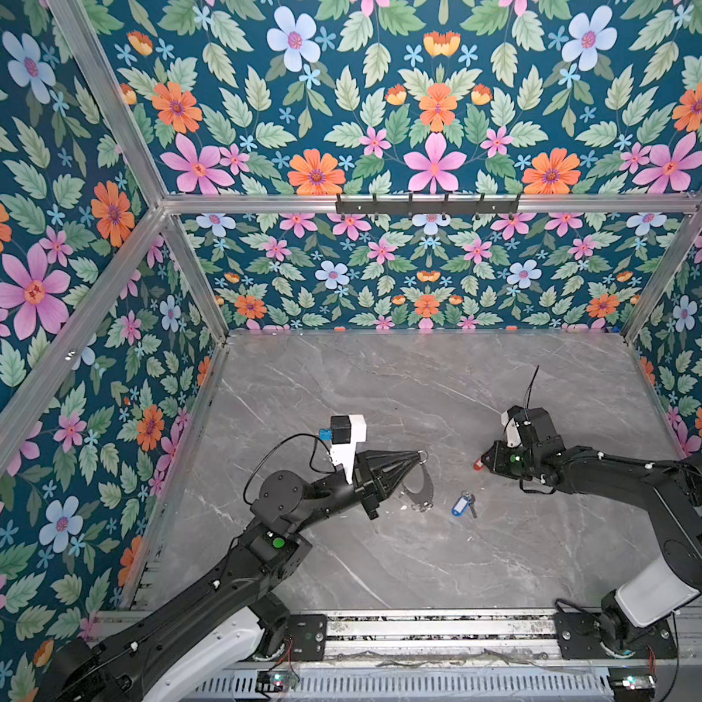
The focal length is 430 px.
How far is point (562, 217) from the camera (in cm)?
99.8
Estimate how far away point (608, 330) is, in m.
1.262
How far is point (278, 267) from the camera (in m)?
1.100
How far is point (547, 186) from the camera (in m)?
0.937
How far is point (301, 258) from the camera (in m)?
1.081
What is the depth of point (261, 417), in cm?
105.1
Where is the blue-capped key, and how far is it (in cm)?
(461, 502), 91.5 cm
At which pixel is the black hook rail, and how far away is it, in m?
(377, 207), 0.935 m
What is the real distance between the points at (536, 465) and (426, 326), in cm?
61.6
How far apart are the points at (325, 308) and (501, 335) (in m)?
0.506
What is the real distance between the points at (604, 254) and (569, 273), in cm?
9.2
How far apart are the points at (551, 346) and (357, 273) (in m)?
0.576
